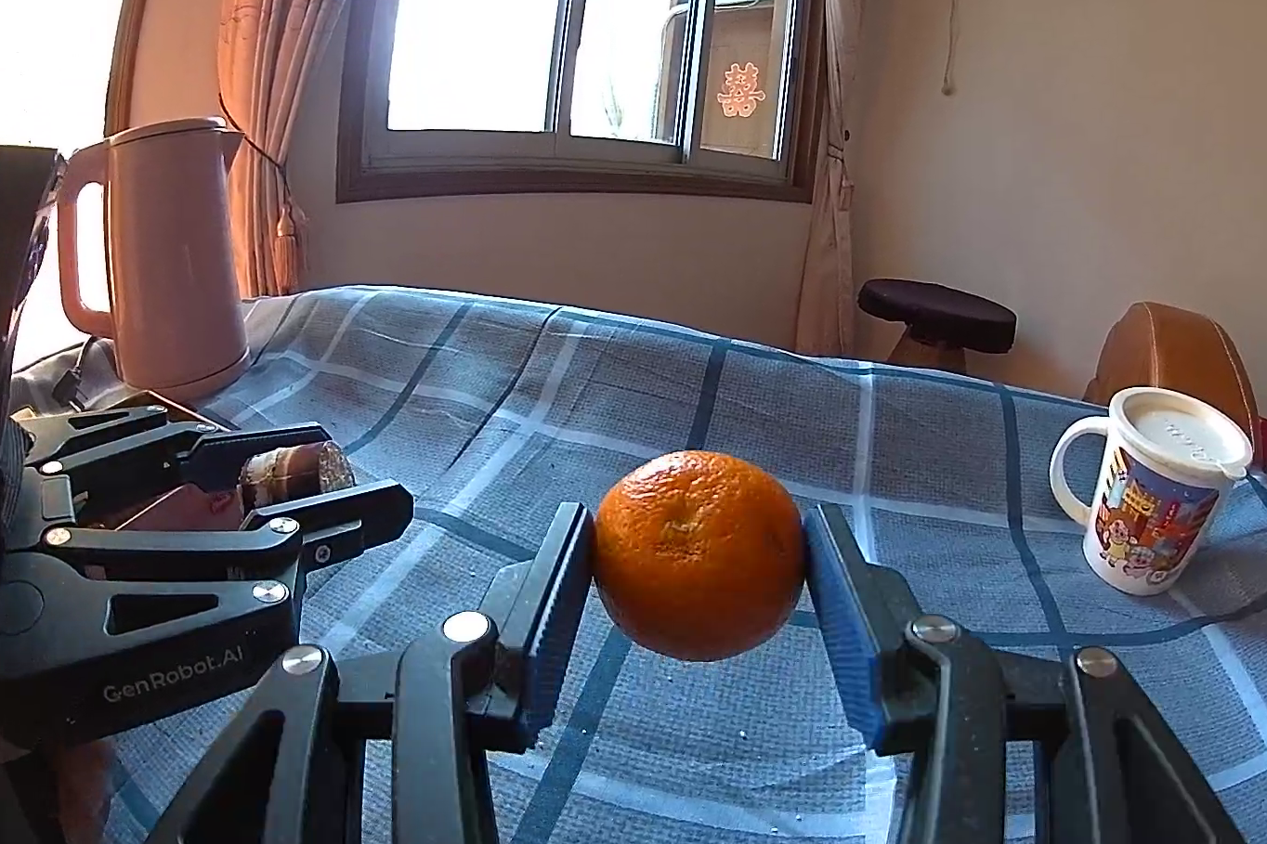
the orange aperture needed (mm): 42
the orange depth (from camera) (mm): 105
